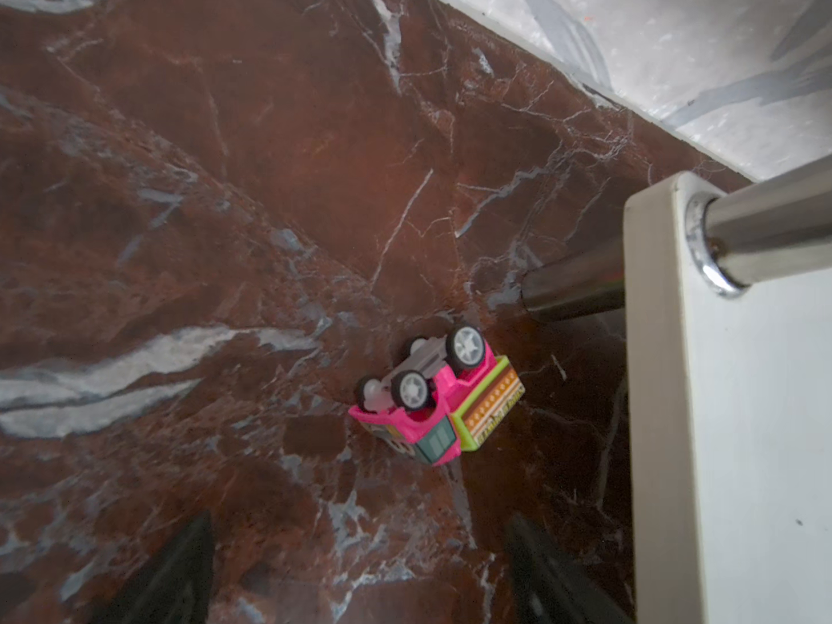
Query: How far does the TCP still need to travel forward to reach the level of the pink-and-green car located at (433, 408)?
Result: Still 28mm.
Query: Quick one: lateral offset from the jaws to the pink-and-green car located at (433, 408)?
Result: 21mm to the right or so.
